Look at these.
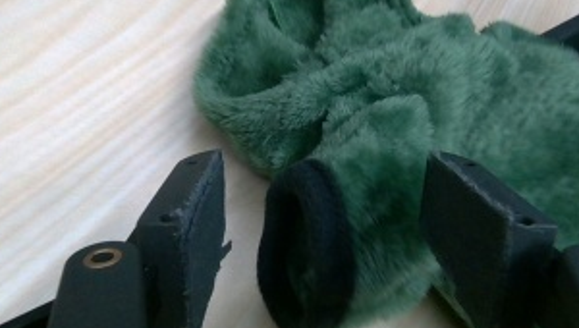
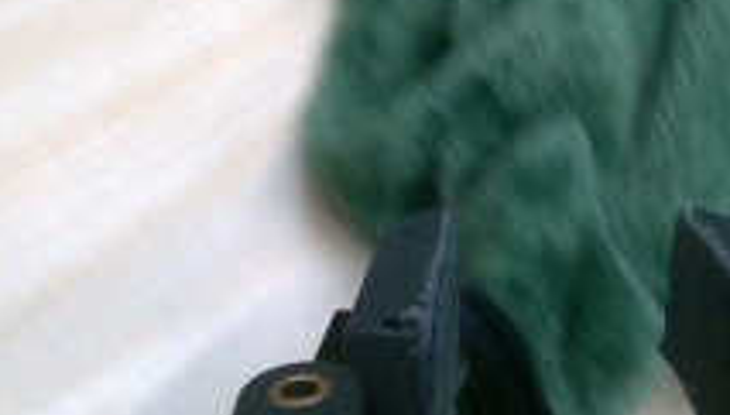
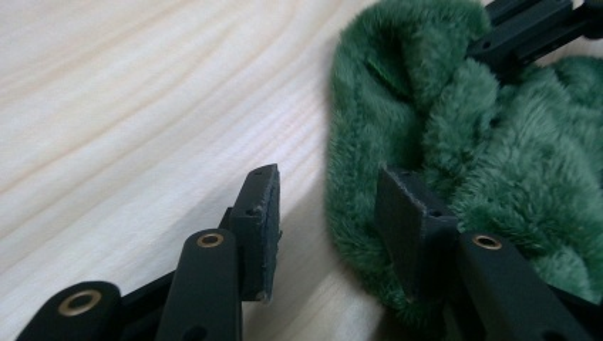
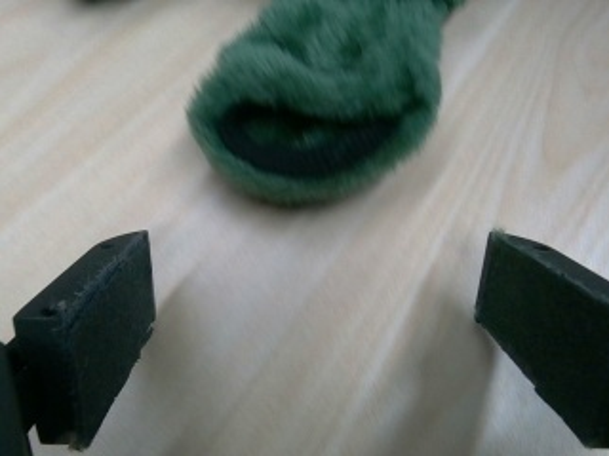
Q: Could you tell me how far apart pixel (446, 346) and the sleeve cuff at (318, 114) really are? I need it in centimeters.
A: around 6.6 cm
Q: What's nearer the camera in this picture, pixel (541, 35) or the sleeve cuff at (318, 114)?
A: the sleeve cuff at (318, 114)
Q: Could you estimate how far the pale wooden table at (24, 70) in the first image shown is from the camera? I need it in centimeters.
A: around 17.4 cm
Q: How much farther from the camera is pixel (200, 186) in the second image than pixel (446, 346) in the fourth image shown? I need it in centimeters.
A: 9.2 cm
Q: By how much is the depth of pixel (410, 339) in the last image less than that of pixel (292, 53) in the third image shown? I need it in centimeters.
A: 5.5 cm
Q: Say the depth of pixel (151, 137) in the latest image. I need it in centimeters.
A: around 12.9 cm
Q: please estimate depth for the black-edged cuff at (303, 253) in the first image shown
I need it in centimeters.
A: around 12.2 cm
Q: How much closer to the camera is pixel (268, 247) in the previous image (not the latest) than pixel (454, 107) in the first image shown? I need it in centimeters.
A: 5.9 cm
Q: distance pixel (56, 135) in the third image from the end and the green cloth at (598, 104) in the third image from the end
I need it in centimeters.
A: around 13.3 cm
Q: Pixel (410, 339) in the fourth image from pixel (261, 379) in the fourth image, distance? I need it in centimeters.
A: around 3.8 cm
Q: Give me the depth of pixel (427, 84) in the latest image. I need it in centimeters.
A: around 10.4 cm
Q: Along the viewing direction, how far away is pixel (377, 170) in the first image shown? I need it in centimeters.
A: around 12.0 cm
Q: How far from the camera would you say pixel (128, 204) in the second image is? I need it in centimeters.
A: around 19.1 cm
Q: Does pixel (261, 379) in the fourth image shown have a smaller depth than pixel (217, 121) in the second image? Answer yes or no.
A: yes
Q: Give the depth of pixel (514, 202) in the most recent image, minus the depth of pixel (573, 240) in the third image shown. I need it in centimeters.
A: 3.5 cm
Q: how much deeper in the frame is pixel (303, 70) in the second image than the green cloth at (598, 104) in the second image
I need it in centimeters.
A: around 5.0 cm
